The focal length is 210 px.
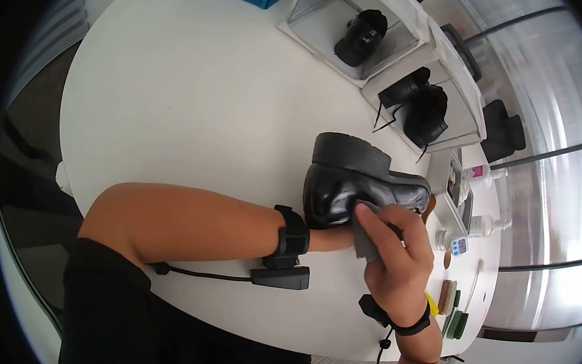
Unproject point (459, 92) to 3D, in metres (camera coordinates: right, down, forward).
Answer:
(0.283, -0.163, 0.245)

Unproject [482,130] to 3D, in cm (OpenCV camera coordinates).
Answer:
(37.5, -11.3, 27.1)

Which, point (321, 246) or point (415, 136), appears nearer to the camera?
point (321, 246)

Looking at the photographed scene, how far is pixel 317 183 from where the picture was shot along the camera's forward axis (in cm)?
21.6

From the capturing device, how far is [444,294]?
40.7 cm

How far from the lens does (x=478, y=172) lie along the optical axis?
1.633 ft

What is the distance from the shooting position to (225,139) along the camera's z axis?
262 mm

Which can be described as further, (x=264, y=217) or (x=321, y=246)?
(x=321, y=246)

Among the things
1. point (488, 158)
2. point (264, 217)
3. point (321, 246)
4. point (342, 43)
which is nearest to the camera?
point (264, 217)

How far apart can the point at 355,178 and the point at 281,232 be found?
0.318 ft

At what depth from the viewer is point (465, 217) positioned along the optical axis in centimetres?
44.9

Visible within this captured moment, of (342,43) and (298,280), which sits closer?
(298,280)

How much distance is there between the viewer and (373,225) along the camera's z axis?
0.18 m

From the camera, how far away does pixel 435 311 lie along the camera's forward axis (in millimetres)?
372

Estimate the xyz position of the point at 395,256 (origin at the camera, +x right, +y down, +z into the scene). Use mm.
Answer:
(88, 63, 153)

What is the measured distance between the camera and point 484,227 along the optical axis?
1.446ft

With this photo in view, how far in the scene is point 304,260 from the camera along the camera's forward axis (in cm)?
26.1

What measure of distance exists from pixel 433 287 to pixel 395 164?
0.38 metres

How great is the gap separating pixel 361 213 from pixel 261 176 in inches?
5.19

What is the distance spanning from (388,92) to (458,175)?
1.079 ft

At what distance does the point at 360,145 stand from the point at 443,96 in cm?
40.2

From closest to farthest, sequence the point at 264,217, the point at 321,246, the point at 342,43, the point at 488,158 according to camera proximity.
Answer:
1. the point at 264,217
2. the point at 321,246
3. the point at 342,43
4. the point at 488,158

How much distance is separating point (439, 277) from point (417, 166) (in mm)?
331
